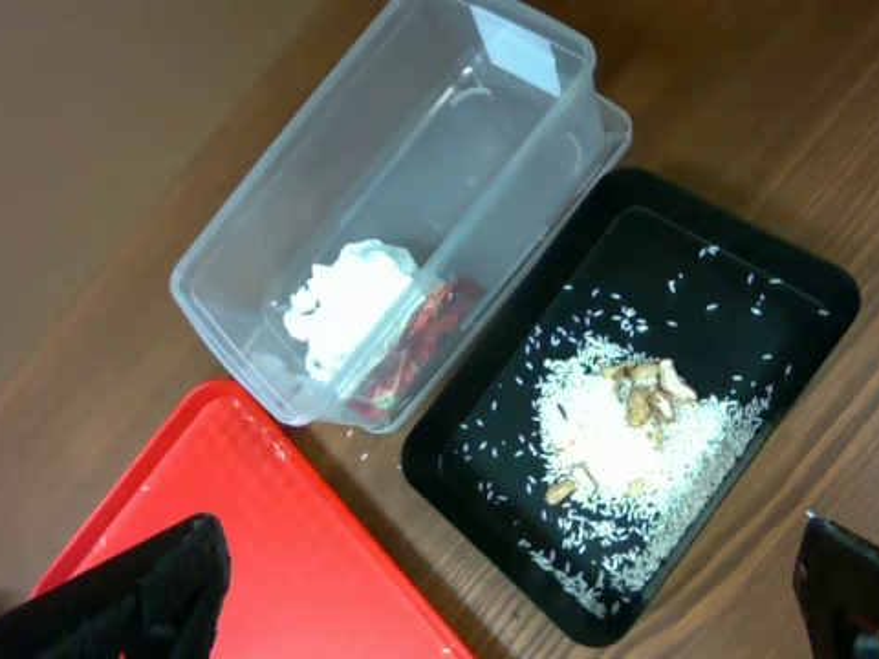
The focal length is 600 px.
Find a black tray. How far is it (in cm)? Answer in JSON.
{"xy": [640, 229], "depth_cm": 43.5}
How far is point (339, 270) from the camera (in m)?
0.48
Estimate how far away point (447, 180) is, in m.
0.51
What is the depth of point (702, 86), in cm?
45.3
